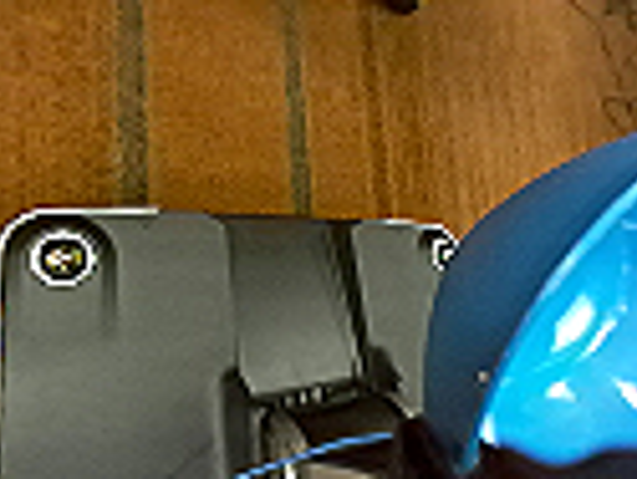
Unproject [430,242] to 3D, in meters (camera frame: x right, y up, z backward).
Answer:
(0.183, -0.004, -0.742)

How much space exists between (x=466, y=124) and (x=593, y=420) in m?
1.18

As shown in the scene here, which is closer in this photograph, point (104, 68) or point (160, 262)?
point (160, 262)

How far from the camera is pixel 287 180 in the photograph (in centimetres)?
94.3

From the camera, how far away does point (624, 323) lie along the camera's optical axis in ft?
0.55

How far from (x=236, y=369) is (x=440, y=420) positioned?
0.43 metres

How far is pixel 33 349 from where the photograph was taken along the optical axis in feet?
1.48

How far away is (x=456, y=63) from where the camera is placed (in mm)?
1254

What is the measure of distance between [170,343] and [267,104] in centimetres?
58.5

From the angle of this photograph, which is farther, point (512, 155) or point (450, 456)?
point (512, 155)

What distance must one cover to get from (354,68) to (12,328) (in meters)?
0.86

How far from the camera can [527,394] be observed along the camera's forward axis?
6.61 inches

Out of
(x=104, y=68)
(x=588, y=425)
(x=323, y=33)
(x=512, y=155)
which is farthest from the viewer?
(x=512, y=155)

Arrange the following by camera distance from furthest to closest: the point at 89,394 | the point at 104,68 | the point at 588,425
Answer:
the point at 104,68
the point at 89,394
the point at 588,425

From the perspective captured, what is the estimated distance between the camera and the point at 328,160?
1001mm

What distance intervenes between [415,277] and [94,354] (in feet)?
1.45

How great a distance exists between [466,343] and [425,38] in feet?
4.09

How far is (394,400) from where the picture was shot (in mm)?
544

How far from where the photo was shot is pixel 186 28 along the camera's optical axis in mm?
875

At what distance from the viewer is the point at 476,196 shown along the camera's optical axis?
1.23m

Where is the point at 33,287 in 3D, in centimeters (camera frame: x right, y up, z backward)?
(-26.9, -4.6, -45.8)

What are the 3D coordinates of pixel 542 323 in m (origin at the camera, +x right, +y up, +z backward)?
(0.081, -0.030, -0.162)
